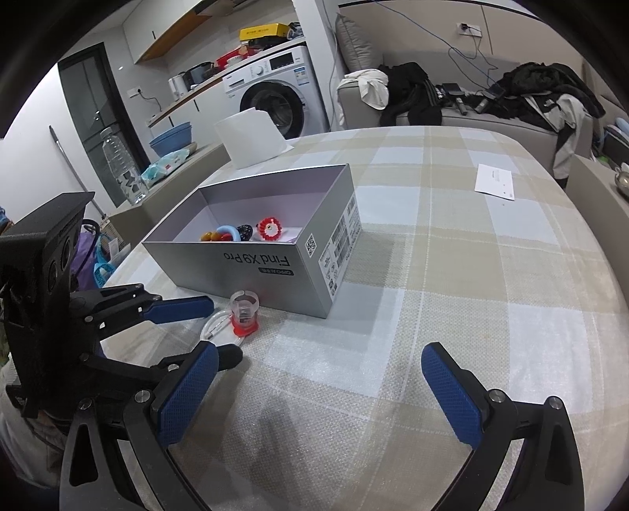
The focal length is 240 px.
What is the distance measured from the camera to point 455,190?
226 millimetres

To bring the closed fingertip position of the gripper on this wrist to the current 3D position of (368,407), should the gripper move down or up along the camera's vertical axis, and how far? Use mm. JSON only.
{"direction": "down", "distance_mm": 34}

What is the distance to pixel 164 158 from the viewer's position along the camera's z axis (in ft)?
1.68

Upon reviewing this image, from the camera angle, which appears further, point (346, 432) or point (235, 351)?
point (235, 351)

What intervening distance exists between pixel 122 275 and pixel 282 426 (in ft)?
1.19

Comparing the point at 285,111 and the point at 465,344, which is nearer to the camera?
the point at 465,344

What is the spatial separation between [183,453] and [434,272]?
21.5 centimetres

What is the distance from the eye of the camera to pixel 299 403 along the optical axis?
4.79 inches

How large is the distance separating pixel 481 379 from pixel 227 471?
151 mm

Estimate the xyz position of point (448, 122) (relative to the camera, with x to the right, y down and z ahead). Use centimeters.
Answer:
(55.5, -65.9, 80.6)

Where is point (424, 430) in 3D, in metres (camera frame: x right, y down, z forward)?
(0.051, 0.078, 0.094)

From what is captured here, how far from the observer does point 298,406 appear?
0.12 meters

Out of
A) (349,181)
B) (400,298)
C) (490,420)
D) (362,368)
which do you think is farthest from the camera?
(349,181)

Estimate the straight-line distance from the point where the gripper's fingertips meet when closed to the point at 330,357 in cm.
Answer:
1.7

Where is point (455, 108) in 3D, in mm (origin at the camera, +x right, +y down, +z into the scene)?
(644, -795, 838)

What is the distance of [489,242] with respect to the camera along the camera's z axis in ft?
0.54

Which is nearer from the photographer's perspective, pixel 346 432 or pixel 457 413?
pixel 457 413

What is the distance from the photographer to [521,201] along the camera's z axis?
188mm

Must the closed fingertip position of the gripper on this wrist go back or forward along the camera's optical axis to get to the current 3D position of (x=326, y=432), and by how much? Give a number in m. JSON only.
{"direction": "back", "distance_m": 0.023}

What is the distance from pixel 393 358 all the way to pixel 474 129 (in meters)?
0.51

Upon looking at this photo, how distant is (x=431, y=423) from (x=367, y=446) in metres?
0.03

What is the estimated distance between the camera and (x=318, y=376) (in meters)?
0.13

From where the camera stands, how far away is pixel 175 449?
0.352ft

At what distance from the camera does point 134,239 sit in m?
0.53

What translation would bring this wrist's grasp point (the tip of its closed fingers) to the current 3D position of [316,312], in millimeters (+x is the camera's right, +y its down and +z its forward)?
(-5, -11, 27)

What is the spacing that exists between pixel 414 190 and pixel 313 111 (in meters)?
1.26

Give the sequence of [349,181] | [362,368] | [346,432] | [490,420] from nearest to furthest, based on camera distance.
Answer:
[490,420] < [346,432] < [362,368] < [349,181]
